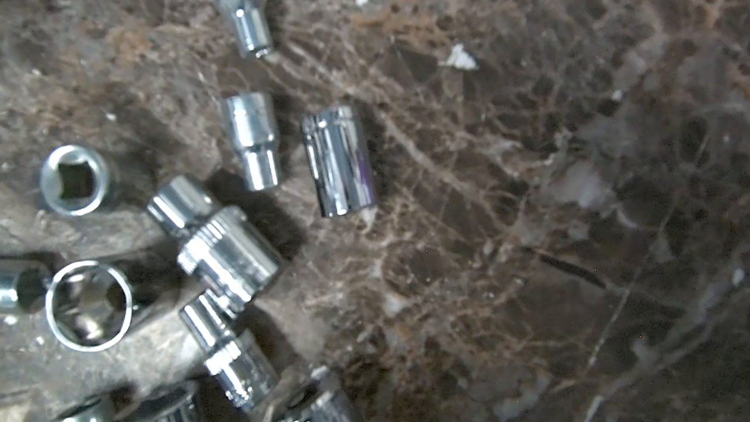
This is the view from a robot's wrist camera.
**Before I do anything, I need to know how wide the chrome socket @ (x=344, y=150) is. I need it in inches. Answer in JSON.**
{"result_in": 0.5}

